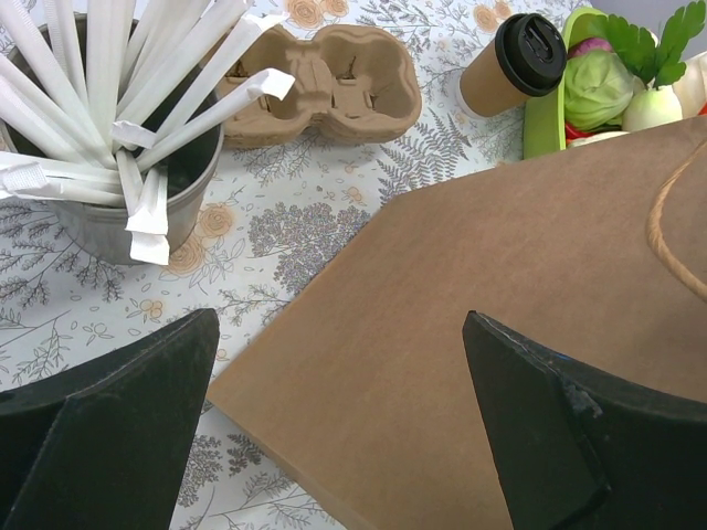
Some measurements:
| the takeout coffee near (521, 65) depth value | 432 mm |
| direct distance the takeout coffee near (521, 65)–the green tray near (544, 131) | 98 mm |
